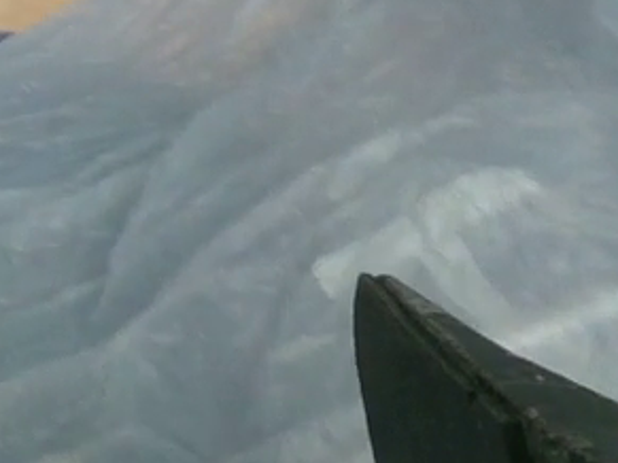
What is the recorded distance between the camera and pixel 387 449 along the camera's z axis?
139 mm

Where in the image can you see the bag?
[321,224]

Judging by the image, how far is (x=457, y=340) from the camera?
121mm

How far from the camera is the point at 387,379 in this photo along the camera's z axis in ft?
0.456

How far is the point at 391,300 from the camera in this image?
0.459ft

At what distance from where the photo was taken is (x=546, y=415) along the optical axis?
0.098 metres

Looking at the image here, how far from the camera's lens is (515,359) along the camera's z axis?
11.6 cm

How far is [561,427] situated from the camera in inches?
3.71
